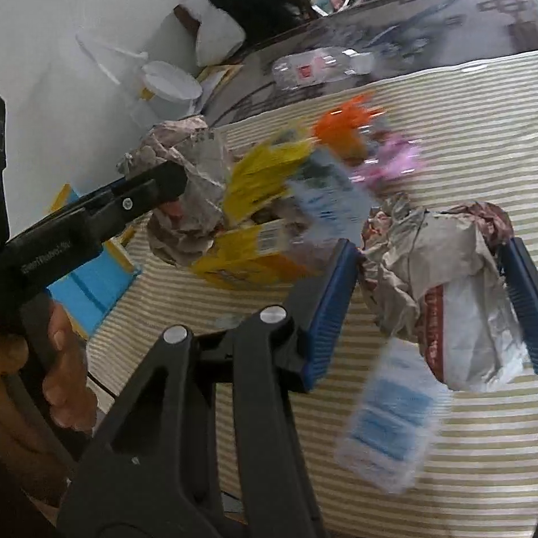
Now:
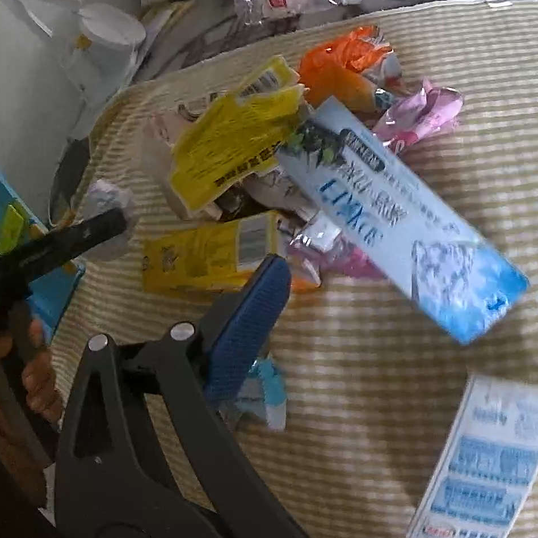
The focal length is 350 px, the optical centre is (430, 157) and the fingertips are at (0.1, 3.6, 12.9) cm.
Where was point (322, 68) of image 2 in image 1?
[330, 126]
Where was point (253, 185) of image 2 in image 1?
[277, 205]
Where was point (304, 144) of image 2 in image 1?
[306, 175]
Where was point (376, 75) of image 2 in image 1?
[369, 130]
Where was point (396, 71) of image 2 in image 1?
[384, 128]
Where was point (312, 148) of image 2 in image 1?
[310, 178]
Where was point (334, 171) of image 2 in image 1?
[322, 192]
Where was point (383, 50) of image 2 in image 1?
[373, 112]
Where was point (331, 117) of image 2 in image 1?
[322, 158]
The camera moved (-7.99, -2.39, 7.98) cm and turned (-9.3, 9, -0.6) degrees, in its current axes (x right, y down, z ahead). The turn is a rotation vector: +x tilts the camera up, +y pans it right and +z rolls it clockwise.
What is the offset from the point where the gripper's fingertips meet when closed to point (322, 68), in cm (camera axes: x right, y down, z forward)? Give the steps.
In image 1: (330, 126)
Lens distortion: small
Without the rotation = (330, 126) rotated by (9.3, -9, 0.6) degrees = (264, 62)
Shift in x = 264 - 322 = -58 px
Pixels from centre = 264 - 430 = -166 px
Depth = (focal length * move right - pixels from centre * move ahead) / shift = (350 * (-7.99) - (-166) * 7.98) / (-58) = (-2796.5 - (-1324.68)) / (-58) = -1471.82 / (-58) = 25.4 cm
Right of the camera ≈ -8.3 cm
Down from the camera ≈ -6.8 cm
From the fingertips = (right, down, depth) - fingertips = (-8.3, -6.8, 25.4) - (0.1, 3.6, 12.9) = (-8.4, -10.4, 12.5) cm
Between the fingers? no
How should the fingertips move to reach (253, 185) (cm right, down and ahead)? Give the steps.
In image 1: (277, 205)
Lens distortion: noticeable, but triangulation still works here
Without the rotation = (277, 205) rotated by (9.3, -9, 0.6) degrees = (208, 147)
Shift in x = 208 - 253 = -45 px
Pixels from centre = 208 - 430 = -222 px
Depth = (focal length * move right - pixels from centre * move ahead) / shift = (350 * (-7.99) - (-222) * 7.98) / (-45) = (-2796.5 - (-1771.56)) / (-45) = -1024.94 / (-45) = 22.8 cm
Right of the camera ≈ -12.6 cm
Down from the camera ≈ 2.0 cm
From the fingertips = (right, down, depth) - fingertips = (-12.6, 2.0, 22.8) - (0.1, 3.6, 12.9) = (-12.7, -1.6, 9.9) cm
Between the fingers? no
